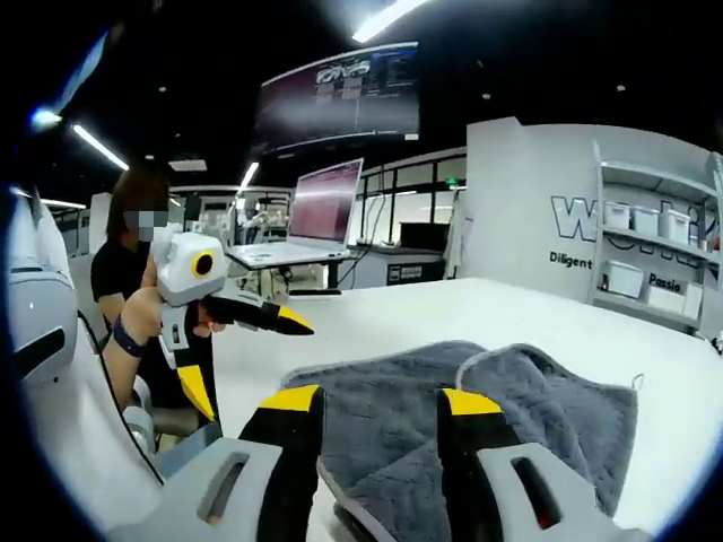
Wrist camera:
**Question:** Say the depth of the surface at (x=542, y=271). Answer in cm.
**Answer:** 218.6 cm.

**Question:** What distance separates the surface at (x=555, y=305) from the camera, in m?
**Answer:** 0.723 m.

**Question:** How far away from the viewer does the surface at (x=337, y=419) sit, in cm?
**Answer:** 20.1 cm.

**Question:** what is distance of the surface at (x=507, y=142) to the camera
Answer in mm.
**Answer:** 2209 mm.

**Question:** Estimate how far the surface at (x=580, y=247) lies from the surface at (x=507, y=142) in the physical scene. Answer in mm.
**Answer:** 1486 mm.

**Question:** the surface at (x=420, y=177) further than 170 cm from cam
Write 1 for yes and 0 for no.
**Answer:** 1

